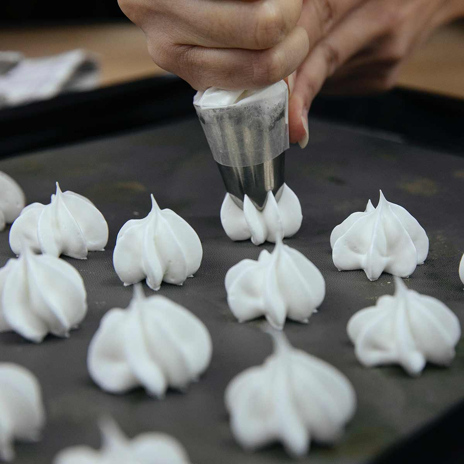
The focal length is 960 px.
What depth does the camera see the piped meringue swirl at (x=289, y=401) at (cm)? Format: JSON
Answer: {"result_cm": 34}
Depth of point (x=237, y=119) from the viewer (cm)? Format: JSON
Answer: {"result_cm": 44}
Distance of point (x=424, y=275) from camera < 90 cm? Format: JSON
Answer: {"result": true}
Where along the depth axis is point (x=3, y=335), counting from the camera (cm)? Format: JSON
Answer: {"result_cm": 40}
